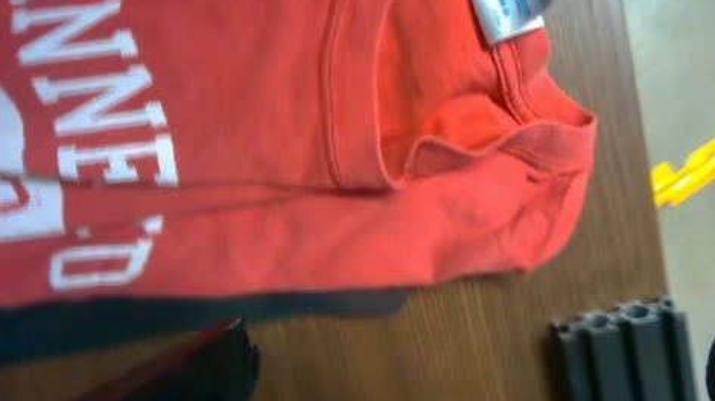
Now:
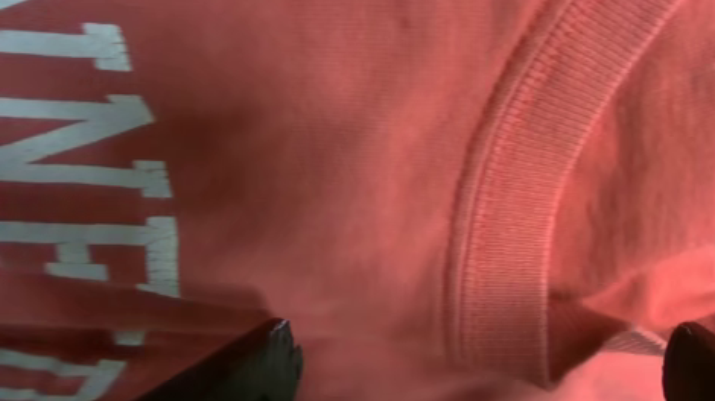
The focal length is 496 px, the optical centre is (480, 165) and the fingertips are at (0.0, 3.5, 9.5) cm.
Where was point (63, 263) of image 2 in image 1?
[113, 170]
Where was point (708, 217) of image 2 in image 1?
[449, 67]
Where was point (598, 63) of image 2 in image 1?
[373, 2]
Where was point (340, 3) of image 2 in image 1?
[237, 2]
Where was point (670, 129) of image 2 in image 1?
[417, 27]
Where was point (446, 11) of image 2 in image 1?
out of view
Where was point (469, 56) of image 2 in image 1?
[306, 14]
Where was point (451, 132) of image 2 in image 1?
[307, 55]
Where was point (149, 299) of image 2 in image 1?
[162, 189]
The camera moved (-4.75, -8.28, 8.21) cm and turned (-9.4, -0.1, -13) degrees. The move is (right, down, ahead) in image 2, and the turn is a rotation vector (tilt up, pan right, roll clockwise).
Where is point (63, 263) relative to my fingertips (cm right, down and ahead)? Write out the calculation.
Match in image 1: (113, 170)
Lens distortion: small
With the camera's turn undone = (113, 170) rotated by (9.4, 0.1, 13) degrees = (123, 3)
Shift in y = 3 - 263 = -260 px
Pixels from centre = 3 - 165 = -162 px
Depth = (focal length * move down - pixels from centre * move ahead) / shift = (496 * (-8.28) - (-162) * 8.21) / (-260) = (-4106.88 - (-1330.02)) / (-260) = -2776.86 / (-260) = 10.7 cm
Right of the camera = (x - centre x) * depth / focal length = (63 - 480) * 10.7 / 496 = -9.0 cm
Down from the camera = (y - centre y) * depth / focal length = (263 - 165) * 10.7 / 496 = 2.1 cm
From the fingertips = (right, down, depth) - fingertips = (-9.0, 2.1, 10.7) - (0.0, 3.5, 9.5) = (-9.0, -1.4, 1.2) cm
Would closing now pinch that exact spot? no
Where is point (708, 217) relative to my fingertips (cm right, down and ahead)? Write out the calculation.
Match in image 1: (449, 67)
Lens distortion: small
With the camera's turn undone = (449, 67) rotated by (9.4, 0.1, 13) degrees = (482, -25)
Shift in y = -25 - 217 = -242 px
Pixels from centre = -25 - 165 = -190 px
Depth = (focal length * move down - pixels from centre * move ahead) / shift = (496 * (-8.28) - (-190) * 8.21) / (-242) = (-4106.88 - (-1559.9)) / (-242) = -2546.98 / (-242) = 10.5 cm
Right of the camera = (x - centre x) * depth / focal length = (708 - 480) * 10.5 / 496 = 4.8 cm
Down from the camera = (y - centre y) * depth / focal length = (217 - 165) * 10.5 / 496 = 1.1 cm
From the fingertips = (right, down, depth) - fingertips = (4.8, 1.1, 10.5) - (0.0, 3.5, 9.5) = (4.8, -2.4, 1.0) cm
Would closing now pinch that exact spot? no
